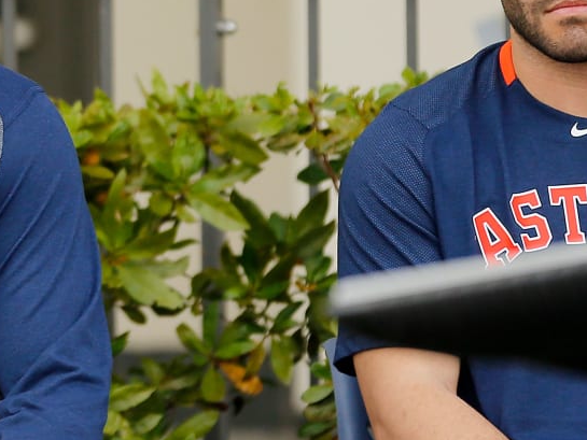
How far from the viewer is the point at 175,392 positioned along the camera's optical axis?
7673mm

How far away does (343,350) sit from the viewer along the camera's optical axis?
5.68 meters

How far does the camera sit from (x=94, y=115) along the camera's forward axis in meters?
7.42

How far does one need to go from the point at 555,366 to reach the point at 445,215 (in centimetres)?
292

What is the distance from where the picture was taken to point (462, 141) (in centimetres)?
575

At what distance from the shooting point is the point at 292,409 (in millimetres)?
10066

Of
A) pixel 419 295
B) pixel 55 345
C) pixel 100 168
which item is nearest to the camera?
pixel 419 295

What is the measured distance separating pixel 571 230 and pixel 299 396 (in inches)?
99.0

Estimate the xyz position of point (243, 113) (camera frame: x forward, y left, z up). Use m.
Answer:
(7.51, 0.10, 0.23)

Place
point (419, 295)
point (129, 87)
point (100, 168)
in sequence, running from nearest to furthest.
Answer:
point (419, 295)
point (100, 168)
point (129, 87)

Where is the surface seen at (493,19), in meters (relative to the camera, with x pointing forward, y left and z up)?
(10.82, -0.61, 0.61)

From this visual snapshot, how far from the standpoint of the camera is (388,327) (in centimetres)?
263

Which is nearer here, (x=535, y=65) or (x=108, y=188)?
(x=535, y=65)

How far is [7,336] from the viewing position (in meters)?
5.53

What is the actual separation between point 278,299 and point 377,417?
2.11 m

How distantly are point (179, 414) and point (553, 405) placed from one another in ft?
8.15

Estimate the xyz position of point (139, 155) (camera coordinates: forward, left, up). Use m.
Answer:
(7.39, 0.32, 0.13)

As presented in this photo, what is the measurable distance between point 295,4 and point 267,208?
3.43m

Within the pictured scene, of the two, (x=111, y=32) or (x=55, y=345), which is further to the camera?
(x=111, y=32)

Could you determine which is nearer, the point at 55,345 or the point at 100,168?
the point at 55,345

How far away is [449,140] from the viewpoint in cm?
576

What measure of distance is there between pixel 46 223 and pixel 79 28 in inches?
236

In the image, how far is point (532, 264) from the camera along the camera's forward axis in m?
2.57
